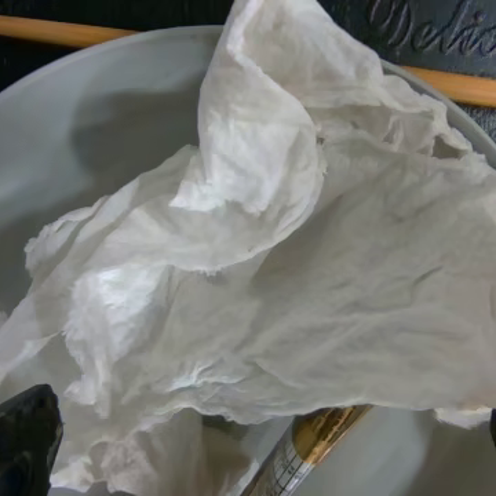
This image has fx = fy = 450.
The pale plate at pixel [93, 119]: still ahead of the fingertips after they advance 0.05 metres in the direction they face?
No
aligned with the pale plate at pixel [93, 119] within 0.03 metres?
No
